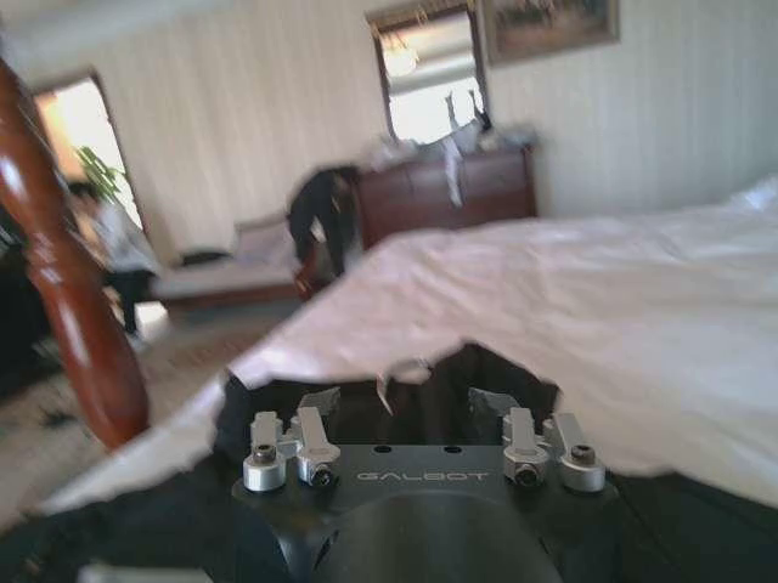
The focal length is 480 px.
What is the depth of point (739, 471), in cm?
35.2
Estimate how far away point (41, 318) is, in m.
3.157
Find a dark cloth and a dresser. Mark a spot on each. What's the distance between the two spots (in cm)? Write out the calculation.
Dark cloth: at (317, 201), depth ≈ 290.2 cm
Dresser: at (406, 197), depth ≈ 311.9 cm
Gap across the image ≈ 55.4 cm
Depth gap = 311.9 − 290.2 = 21.7 cm
Straight-line distance = √(gap across the image² + depth gap²) = √(55.4² + 21.7²) = 59.5 cm
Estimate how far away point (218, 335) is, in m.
3.224
